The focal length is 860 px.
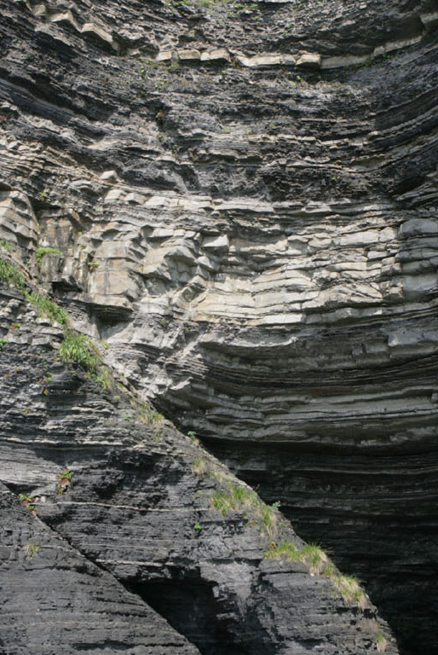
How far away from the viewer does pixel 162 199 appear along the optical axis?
15.8 metres

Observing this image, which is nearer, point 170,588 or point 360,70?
point 170,588

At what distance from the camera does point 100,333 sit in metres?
15.0

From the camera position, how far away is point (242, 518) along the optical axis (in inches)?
507

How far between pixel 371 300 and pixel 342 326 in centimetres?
71

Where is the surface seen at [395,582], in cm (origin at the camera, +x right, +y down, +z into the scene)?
(345, 496, 1710)

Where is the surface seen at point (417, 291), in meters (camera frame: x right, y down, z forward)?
(3.30, -0.61, 14.42)

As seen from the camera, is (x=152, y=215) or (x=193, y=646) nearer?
(x=193, y=646)

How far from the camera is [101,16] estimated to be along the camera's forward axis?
53.0 ft

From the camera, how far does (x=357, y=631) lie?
1268cm

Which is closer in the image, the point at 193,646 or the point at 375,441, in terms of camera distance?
the point at 193,646

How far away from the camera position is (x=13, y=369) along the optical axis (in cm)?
1223

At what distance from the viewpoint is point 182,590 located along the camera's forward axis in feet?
43.0

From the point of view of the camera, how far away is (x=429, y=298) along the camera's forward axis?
1444cm

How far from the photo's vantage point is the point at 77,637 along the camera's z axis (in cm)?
1152

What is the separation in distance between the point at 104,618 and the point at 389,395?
6.29 metres

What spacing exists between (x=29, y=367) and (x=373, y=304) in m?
5.88

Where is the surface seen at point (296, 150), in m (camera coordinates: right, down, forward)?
(1.42, -3.23, 15.67)

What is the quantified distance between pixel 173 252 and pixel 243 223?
1.41 m

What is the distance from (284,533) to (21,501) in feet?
13.0

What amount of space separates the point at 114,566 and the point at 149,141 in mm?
7716
